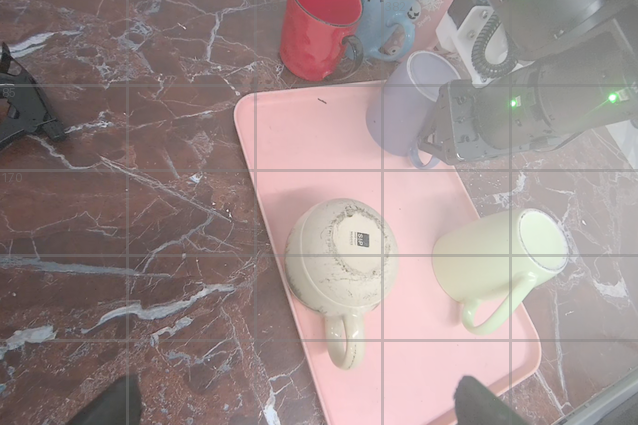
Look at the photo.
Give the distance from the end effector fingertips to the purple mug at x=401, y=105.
Close to 13.1 inches.
